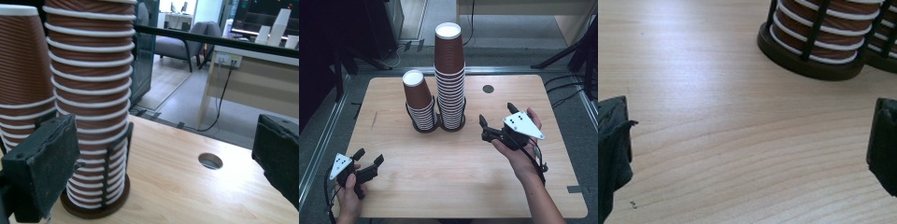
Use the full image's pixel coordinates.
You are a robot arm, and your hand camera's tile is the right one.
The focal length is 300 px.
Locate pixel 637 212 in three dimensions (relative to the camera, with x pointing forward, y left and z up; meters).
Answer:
(0.135, 0.051, -0.046)

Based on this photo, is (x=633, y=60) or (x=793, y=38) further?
(x=793, y=38)

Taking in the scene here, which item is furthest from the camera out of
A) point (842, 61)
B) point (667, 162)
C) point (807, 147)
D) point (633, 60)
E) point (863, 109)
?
point (842, 61)

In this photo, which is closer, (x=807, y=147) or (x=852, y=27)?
(x=807, y=147)

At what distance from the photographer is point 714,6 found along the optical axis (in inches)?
14.27

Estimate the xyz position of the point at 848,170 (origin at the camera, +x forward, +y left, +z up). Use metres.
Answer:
(0.191, -0.061, -0.036)

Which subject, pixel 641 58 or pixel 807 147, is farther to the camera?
pixel 641 58

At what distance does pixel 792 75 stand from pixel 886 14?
0.117 meters

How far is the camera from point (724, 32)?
0.310m

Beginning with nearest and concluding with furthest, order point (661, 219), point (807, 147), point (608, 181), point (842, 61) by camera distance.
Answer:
point (608, 181) → point (661, 219) → point (807, 147) → point (842, 61)

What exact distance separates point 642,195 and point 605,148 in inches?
2.92

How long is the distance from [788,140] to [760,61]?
10.2cm

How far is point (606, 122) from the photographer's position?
0.080 metres

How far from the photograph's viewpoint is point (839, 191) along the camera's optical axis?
0.176 metres

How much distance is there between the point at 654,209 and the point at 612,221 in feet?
0.062

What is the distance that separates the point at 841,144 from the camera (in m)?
0.210

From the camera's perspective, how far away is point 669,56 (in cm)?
24.8

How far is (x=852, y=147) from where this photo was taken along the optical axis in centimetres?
21.0

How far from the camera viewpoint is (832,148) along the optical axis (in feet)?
0.670

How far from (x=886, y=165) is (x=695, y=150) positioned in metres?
0.108

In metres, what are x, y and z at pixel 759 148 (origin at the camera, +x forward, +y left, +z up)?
(0.187, -0.007, -0.023)

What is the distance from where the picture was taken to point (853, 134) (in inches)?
8.72

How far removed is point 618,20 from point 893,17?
265mm
